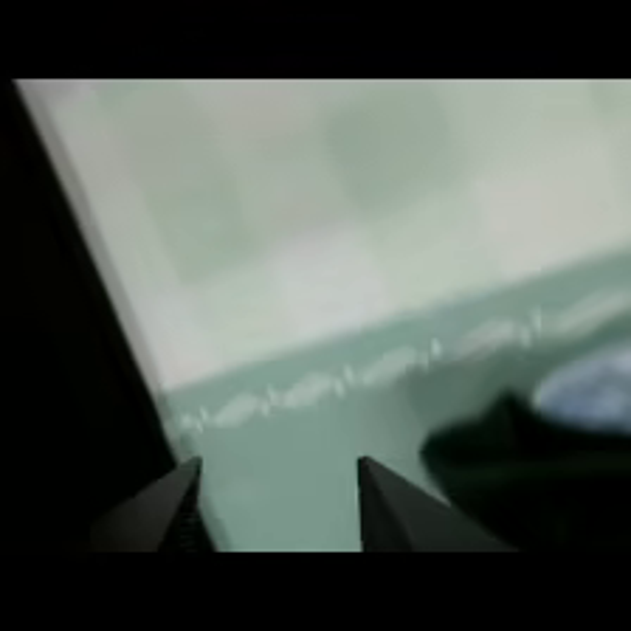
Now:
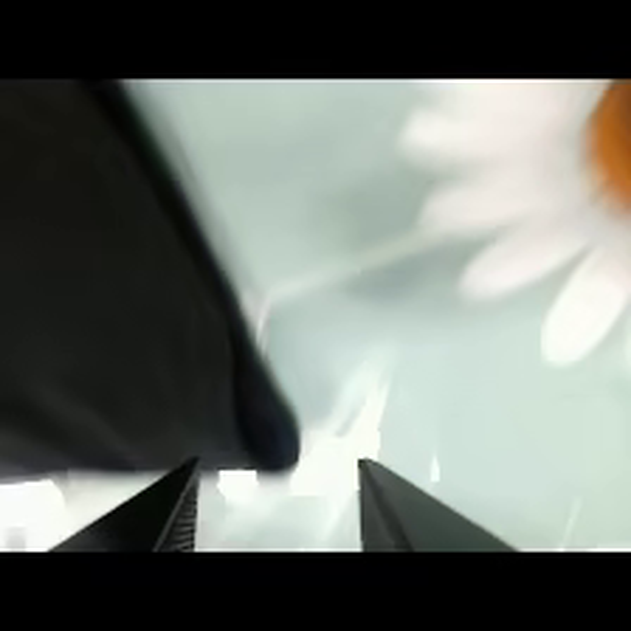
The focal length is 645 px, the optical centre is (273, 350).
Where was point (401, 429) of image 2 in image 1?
out of view
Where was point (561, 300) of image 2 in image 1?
out of view
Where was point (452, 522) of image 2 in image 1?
on the gripper
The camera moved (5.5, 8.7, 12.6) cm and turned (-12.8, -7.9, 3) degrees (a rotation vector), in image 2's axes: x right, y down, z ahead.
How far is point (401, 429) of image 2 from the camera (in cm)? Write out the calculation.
Same point in image 1: out of view, so can't triangulate
Depth by eye ~ 23.6 cm
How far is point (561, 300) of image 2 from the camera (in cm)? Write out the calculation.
Same point in image 1: out of view, so can't triangulate
Depth by eye ~ 17.6 cm
